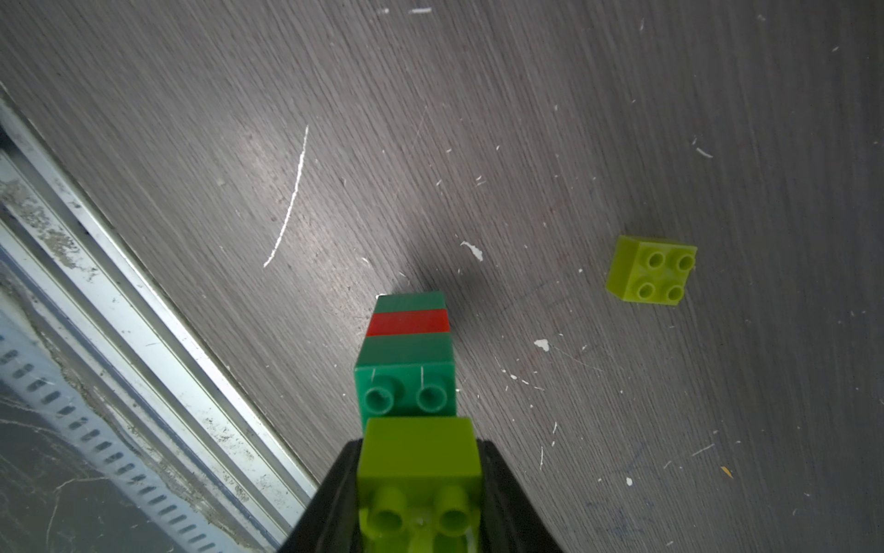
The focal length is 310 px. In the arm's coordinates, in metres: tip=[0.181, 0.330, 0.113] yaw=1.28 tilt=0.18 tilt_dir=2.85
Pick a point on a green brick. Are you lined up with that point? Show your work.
Green brick: pixel (403, 373)
Where the gripper would land: (429, 456)
Offset right in the image ≈ -0.008 m
Offset up in the image ≈ 0.023 m
Image right, in the arm's axes = (cos(yaw), sin(yaw)) = (cos(1.28), sin(1.28)) = (0.287, 0.958)
Image up, in the arm's axes = (-sin(yaw), cos(yaw)) = (-0.958, 0.287)
Move = offset right * image right + offset up * image up = -0.008 * (0.287, 0.958) + 0.023 * (-0.958, 0.287) = (-0.024, -0.001) m
Target = tip + move = (0.181, 0.330) + (-0.024, -0.001) = (0.157, 0.329) m
Length of the move = sqrt((-0.024)^2 + (-0.001)^2) = 0.024 m
Lined up (within 0.02 m)? 0.024 >= 0.02, so no
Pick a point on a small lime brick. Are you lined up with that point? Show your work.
Small lime brick: pixel (652, 263)
Where the gripper would land: (429, 456)
Offset right in the image ≈ 0.117 m
Offset up in the image ≈ 0.037 m
Image right, in the arm's axes = (cos(yaw), sin(yaw)) = (cos(1.28), sin(1.28)) = (0.287, 0.958)
Image up, in the arm's axes = (-sin(yaw), cos(yaw)) = (-0.958, 0.287)
Move = offset right * image right + offset up * image up = 0.117 * (0.287, 0.958) + 0.037 * (-0.958, 0.287) = (-0.002, 0.123) m
Target = tip + move = (0.181, 0.330) + (-0.002, 0.123) = (0.179, 0.453) m
Length of the move = sqrt((-0.002)^2 + 0.123^2) = 0.123 m
Lined up (within 0.02 m)? 0.123 >= 0.02, so no
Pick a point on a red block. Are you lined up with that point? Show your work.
Red block: pixel (406, 321)
Where the gripper would land: (429, 456)
Offset right in the image ≈ -0.009 m
Offset up in the image ≈ 0.026 m
Image right, in the arm's axes = (cos(yaw), sin(yaw)) = (cos(1.28), sin(1.28)) = (0.287, 0.958)
Image up, in the arm's axes = (-sin(yaw), cos(yaw)) = (-0.958, 0.287)
Move = offset right * image right + offset up * image up = -0.009 * (0.287, 0.958) + 0.026 * (-0.958, 0.287) = (-0.027, -0.001) m
Target = tip + move = (0.181, 0.330) + (-0.027, -0.001) = (0.154, 0.329) m
Length of the move = sqrt((-0.027)^2 + (-0.001)^2) = 0.027 m
Lined up (within 0.02 m)? 0.027 >= 0.02, so no
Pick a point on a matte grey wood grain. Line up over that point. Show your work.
Matte grey wood grain: pixel (173, 97)
Where the gripper would land: (429, 456)
Offset right in the image ≈ -0.130 m
Offset up in the image ≈ 0.113 m
Image right, in the arm's axes = (cos(yaw), sin(yaw)) = (cos(1.28), sin(1.28)) = (0.287, 0.958)
Image up, in the arm's axes = (-sin(yaw), cos(yaw)) = (-0.958, 0.287)
Move = offset right * image right + offset up * image up = -0.130 * (0.287, 0.958) + 0.113 * (-0.958, 0.287) = (-0.146, -0.092) m
Target = tip + move = (0.181, 0.330) + (-0.146, -0.092) = (0.035, 0.238) m
Length of the move = sqrt((-0.146)^2 + (-0.092)^2) = 0.173 m
Lined up already (within 0.02 m)? 0.173 >= 0.02, so no
